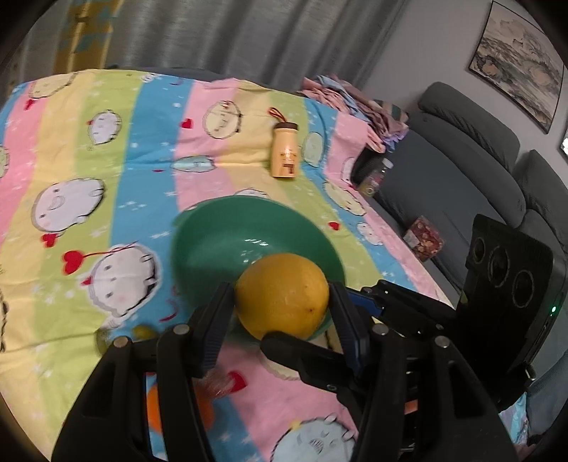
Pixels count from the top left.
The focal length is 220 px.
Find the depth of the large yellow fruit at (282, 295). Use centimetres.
9.8 centimetres.
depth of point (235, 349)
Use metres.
0.219 metres.
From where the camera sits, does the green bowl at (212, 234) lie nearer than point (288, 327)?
No.
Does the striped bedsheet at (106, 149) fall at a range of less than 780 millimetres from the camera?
Yes.
